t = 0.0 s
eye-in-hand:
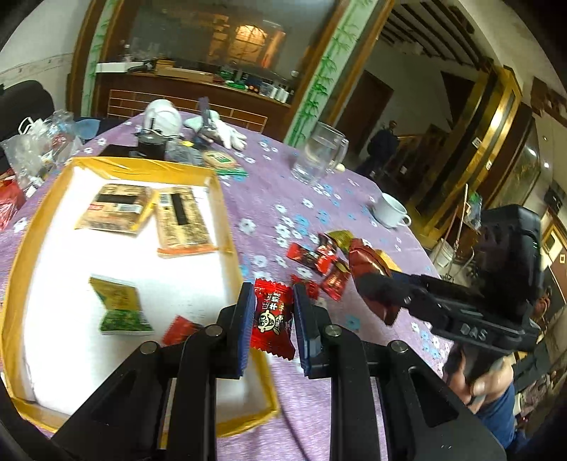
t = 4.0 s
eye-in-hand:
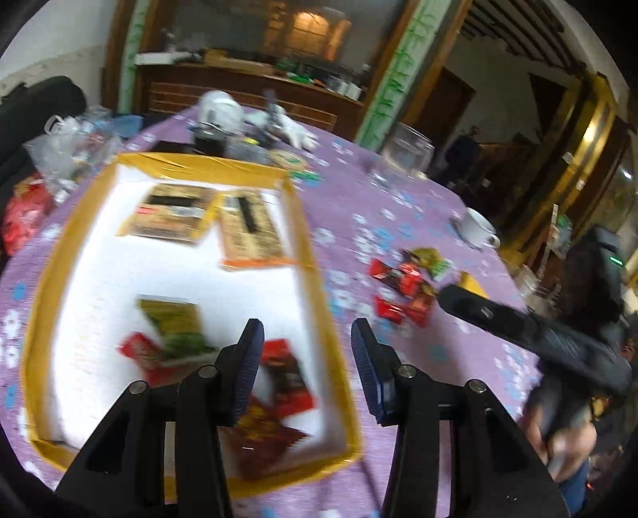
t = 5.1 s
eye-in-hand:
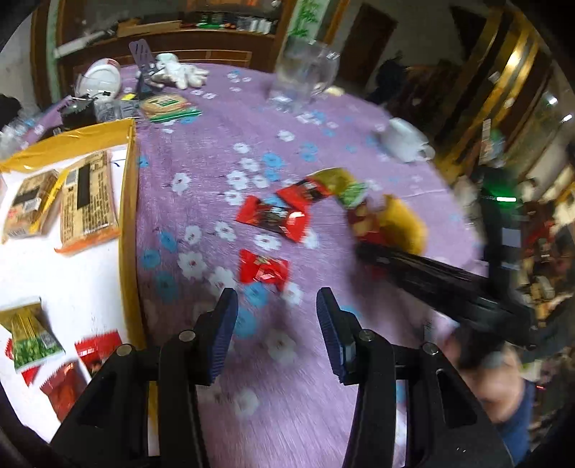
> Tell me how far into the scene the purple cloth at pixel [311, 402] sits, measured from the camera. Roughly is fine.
around 13 centimetres
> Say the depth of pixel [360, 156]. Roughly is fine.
around 34 centimetres
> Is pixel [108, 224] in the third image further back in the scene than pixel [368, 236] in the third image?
no
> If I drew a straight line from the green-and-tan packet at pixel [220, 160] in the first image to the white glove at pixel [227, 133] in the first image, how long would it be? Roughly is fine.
around 13 centimetres
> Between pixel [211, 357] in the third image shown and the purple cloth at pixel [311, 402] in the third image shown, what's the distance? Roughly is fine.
around 11 centimetres
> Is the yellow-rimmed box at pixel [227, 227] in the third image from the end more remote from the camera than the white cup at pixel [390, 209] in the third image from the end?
no
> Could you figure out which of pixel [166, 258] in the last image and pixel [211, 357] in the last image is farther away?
pixel [166, 258] in the last image
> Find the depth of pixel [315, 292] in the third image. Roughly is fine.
around 18 centimetres
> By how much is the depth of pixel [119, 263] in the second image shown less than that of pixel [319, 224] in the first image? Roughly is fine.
23 centimetres
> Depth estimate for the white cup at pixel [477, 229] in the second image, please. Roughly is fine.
around 45 centimetres
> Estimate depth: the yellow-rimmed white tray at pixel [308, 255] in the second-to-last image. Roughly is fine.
around 22 centimetres
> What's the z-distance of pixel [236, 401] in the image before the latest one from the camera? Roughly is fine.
around 7 centimetres
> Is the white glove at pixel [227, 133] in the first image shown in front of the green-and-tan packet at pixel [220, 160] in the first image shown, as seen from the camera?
no
